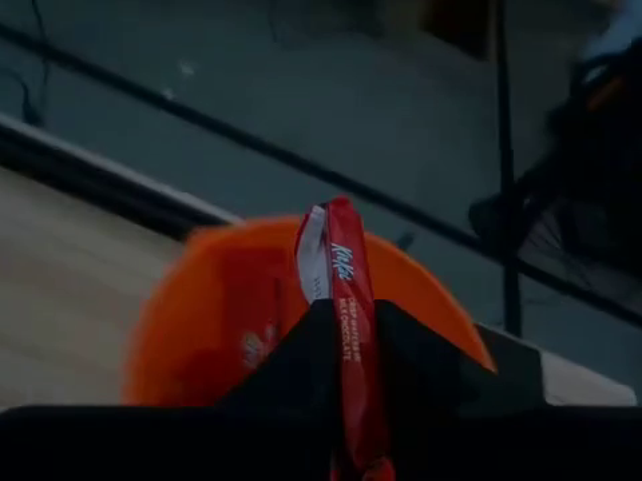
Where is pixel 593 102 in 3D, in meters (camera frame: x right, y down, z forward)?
(1.401, -0.713, 2.246)

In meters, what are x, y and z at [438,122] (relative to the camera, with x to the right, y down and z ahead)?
(0.548, -0.554, 2.050)

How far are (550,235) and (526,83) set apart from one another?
1.235 m

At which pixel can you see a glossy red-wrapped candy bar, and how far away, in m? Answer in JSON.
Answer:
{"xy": [347, 330], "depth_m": 0.094}

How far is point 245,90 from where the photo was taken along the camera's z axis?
171.1cm

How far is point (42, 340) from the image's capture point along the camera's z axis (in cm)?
23.6

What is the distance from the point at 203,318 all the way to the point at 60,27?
184.2 cm

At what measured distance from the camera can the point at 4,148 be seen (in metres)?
0.278

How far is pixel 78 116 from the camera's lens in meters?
1.366

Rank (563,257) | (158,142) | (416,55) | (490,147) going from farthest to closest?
(416,55), (490,147), (563,257), (158,142)

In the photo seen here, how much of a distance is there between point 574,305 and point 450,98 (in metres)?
1.161

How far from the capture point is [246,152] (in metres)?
1.523

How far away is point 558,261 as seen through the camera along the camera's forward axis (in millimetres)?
1766

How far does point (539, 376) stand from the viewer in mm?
322

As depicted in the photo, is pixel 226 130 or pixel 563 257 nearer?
pixel 226 130

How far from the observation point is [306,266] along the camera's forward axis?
0.398ft

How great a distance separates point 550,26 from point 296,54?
2411 mm

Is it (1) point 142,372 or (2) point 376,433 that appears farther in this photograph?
(1) point 142,372
